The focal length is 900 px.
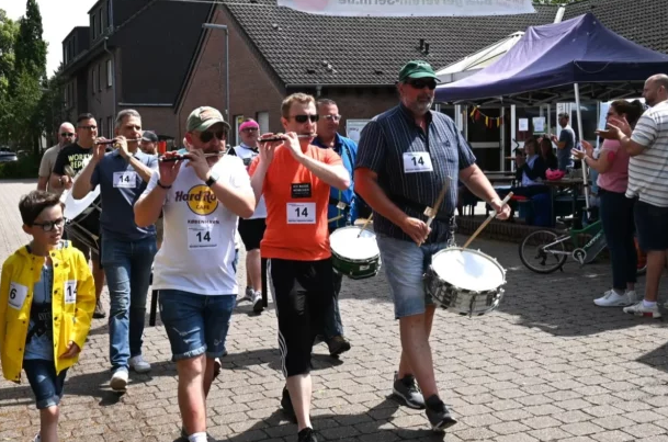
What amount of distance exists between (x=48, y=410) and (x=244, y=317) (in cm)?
427

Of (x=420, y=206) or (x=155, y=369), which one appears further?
(x=155, y=369)

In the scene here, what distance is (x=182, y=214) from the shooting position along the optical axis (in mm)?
4483

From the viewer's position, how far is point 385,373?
6.32 metres

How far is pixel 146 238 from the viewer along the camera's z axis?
20.6 feet

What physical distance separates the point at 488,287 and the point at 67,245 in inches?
85.7

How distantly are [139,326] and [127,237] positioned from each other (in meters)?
0.66

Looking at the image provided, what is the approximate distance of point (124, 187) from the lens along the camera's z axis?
627 cm

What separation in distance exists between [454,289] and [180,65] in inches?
1643

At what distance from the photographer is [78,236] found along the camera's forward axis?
25.6 ft

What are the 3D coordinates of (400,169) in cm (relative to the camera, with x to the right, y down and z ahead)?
(36, -28, 492)

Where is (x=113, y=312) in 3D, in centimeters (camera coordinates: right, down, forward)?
(-150, 62, 607)

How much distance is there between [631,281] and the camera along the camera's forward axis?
865cm

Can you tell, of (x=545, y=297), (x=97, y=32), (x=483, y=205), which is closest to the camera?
(x=545, y=297)

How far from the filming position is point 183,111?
3933 cm

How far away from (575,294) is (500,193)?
6.27 m

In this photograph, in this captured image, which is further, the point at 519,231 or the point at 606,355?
the point at 519,231

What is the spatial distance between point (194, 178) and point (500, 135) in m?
24.3

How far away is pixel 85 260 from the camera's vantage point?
4392 millimetres

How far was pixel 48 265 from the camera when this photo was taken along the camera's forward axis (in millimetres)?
4204

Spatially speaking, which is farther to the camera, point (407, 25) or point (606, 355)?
point (407, 25)

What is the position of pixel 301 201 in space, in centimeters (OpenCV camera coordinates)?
(-19, -11, 508)

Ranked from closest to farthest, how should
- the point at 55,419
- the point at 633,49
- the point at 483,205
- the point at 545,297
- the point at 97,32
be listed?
the point at 55,419 < the point at 545,297 < the point at 633,49 < the point at 483,205 < the point at 97,32
